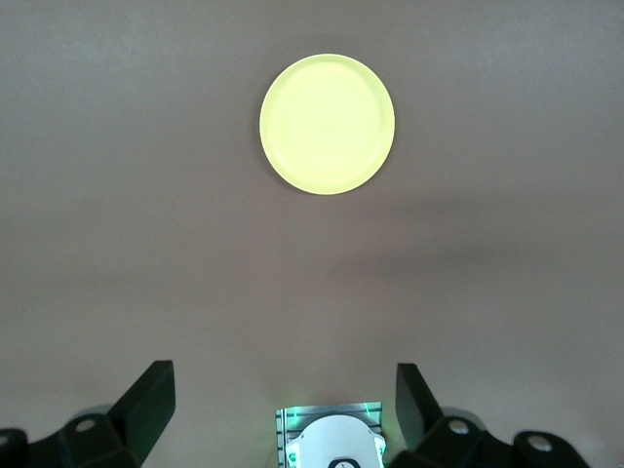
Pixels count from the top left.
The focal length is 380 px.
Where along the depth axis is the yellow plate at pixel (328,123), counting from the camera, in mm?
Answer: 523 mm
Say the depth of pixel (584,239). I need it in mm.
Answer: 597 mm
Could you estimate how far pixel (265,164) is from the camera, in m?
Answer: 0.535 m
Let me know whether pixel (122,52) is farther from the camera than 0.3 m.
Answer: yes
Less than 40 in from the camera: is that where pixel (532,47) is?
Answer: yes
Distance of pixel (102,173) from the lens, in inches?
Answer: 20.6 in
